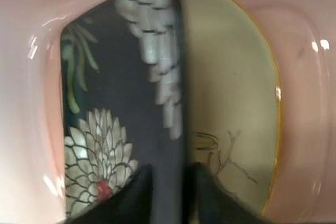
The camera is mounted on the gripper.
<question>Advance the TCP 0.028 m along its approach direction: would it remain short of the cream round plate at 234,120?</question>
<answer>Yes</answer>
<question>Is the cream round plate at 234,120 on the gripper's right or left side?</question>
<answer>Right</answer>
